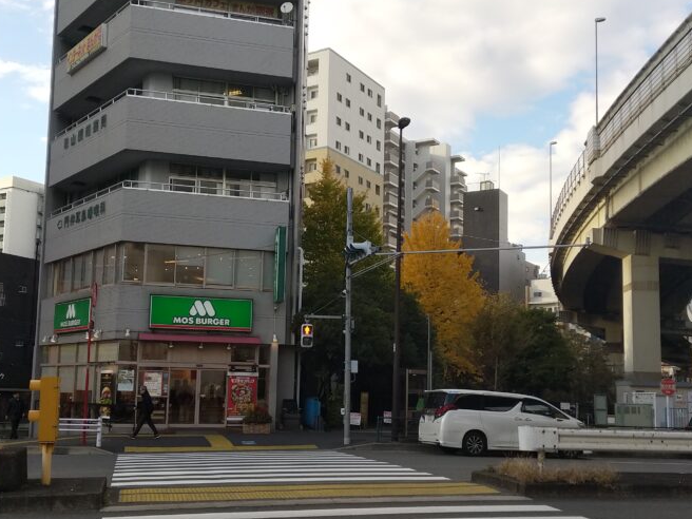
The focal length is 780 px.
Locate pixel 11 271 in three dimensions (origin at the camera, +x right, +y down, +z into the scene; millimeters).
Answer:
(-21937, 814, 50737)

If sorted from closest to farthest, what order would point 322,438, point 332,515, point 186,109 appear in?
1. point 332,515
2. point 322,438
3. point 186,109

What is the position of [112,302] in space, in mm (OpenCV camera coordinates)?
(-9463, 1741, 31325)

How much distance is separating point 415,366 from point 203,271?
37.8ft

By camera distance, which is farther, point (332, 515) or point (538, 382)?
point (538, 382)

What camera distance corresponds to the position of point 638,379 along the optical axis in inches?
1653

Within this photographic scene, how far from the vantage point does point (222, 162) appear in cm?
3374

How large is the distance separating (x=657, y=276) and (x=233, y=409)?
25.2 metres

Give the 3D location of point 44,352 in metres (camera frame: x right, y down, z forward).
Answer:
(-14.37, 4.46, 36.73)

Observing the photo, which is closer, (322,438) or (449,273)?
(322,438)

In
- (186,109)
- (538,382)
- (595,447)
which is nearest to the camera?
(595,447)

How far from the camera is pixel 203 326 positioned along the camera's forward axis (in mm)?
31182

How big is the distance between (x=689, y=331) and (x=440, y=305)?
41942 mm

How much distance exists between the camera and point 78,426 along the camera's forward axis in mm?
26712

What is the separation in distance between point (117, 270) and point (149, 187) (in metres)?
3.81

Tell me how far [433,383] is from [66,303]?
1861 cm

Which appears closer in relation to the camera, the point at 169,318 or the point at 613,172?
the point at 169,318

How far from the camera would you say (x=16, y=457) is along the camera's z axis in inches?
426

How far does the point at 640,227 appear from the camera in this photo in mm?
42007

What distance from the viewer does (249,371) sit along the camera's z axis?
105 ft

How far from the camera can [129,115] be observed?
32.8 metres

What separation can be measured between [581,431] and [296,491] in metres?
4.91

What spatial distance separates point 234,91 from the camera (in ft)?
115
